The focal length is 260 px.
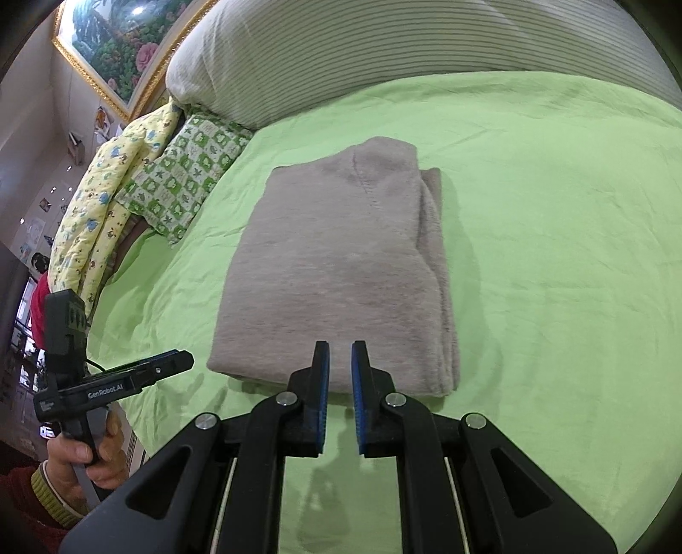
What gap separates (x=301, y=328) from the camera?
19.5 cm

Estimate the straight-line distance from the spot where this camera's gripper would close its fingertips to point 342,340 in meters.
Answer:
0.05

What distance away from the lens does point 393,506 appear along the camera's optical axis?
0.14 meters

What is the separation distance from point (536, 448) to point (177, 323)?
490 mm

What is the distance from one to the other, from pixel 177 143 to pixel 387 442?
731mm

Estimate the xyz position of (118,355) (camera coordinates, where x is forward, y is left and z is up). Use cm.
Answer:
(40.1, 47.5, -15.6)

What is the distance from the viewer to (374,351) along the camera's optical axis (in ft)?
0.56

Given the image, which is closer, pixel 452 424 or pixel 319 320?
pixel 452 424

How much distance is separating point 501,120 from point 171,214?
685 millimetres

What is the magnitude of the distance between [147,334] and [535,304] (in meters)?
0.60

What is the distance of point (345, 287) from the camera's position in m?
0.19

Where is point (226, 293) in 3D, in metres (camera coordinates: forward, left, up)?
(0.241, 0.110, -0.011)

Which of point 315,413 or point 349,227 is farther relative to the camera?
point 349,227

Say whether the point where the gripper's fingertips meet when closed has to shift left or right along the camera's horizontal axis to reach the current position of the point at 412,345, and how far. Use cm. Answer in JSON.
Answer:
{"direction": "right", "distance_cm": 4.4}

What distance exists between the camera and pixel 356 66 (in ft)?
1.11

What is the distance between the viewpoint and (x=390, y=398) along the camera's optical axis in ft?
0.26

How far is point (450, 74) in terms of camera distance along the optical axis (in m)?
0.29

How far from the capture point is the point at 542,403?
0.13 m

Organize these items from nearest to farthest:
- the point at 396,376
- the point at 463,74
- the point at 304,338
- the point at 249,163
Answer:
1. the point at 396,376
2. the point at 304,338
3. the point at 463,74
4. the point at 249,163

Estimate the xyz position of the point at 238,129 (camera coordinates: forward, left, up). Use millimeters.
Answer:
(549, 257, 385)

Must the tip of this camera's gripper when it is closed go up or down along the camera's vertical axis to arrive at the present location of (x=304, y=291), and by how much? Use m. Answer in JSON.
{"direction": "up", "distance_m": 0.030}

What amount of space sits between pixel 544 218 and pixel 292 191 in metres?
0.28

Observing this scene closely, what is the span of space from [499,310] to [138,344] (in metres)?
0.59

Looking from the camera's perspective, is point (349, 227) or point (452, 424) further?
point (349, 227)

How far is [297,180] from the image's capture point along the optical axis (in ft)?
1.06

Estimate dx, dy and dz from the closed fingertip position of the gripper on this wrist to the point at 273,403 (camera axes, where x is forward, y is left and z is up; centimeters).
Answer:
(-5.3, 2.2, -0.2)

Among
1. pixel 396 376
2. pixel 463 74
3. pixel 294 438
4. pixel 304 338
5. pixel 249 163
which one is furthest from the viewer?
pixel 249 163
